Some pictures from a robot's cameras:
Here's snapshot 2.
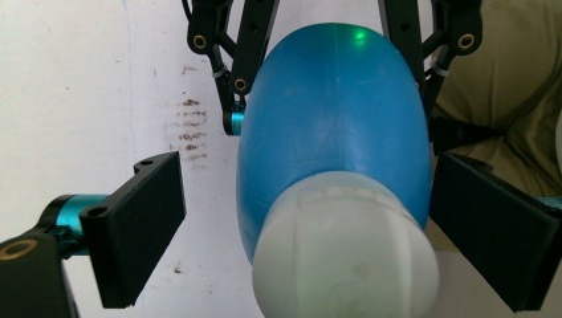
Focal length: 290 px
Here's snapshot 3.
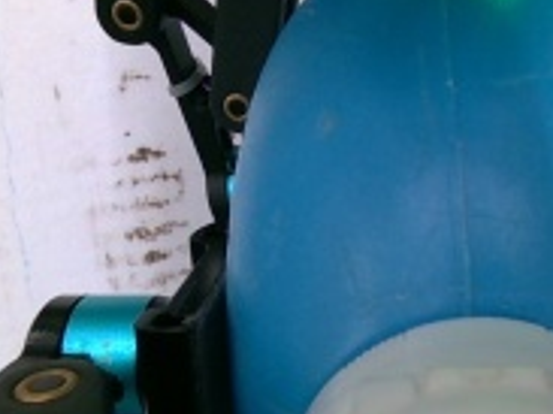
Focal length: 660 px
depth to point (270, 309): 3.0 in
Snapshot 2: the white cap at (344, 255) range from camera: 2.4 in
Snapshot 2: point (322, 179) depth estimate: 2.5 in
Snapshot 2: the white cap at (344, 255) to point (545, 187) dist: 18.7 in
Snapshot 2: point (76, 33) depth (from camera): 11.3 in
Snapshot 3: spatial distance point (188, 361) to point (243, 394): 0.4 in
